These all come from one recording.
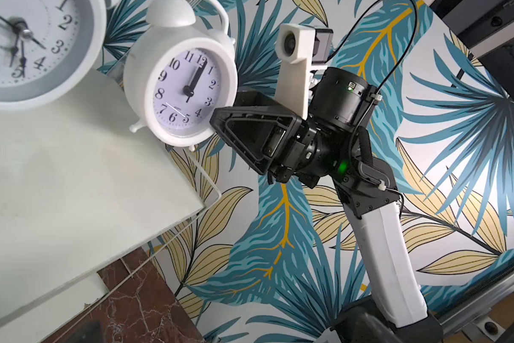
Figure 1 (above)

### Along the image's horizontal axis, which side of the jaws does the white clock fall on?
left

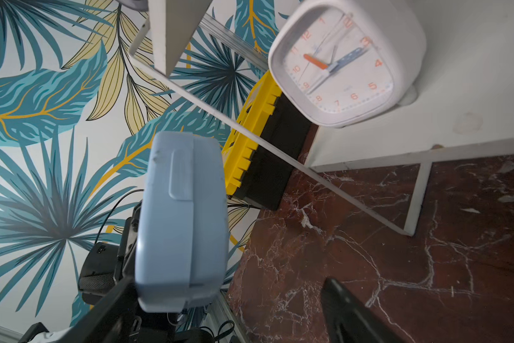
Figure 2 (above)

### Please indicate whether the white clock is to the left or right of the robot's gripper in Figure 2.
right

